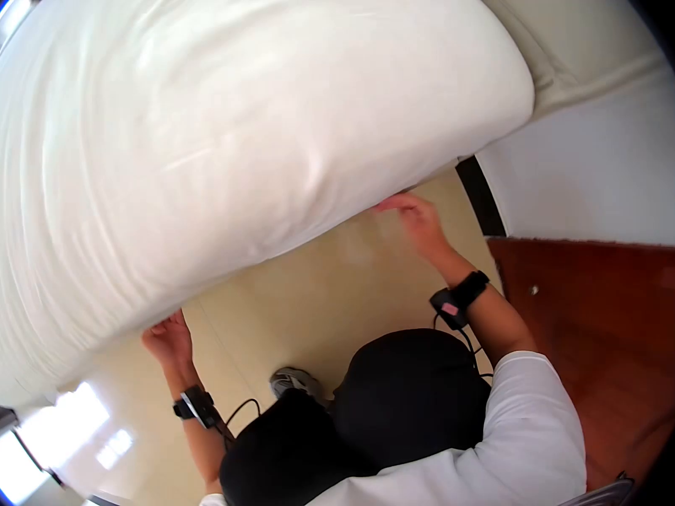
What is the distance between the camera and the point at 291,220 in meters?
0.156

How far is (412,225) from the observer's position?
0.389m

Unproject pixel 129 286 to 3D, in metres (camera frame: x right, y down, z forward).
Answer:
(-0.136, 0.023, 0.129)

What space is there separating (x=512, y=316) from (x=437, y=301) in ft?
0.417

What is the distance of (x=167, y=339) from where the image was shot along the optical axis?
338mm

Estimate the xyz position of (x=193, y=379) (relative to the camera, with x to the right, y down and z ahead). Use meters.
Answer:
(-0.235, 0.213, 0.345)

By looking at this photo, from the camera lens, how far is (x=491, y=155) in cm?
50.2

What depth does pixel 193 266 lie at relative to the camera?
143 millimetres

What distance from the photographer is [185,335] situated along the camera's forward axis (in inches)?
14.33

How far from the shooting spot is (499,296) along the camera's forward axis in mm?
336

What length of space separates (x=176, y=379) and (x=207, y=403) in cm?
7.3

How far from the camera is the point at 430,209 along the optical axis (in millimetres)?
380

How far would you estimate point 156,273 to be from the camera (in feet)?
0.429

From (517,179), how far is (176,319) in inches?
30.23

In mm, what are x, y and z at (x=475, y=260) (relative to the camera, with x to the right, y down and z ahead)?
(392, 23, 661)

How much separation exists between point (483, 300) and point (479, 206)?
1.238ft
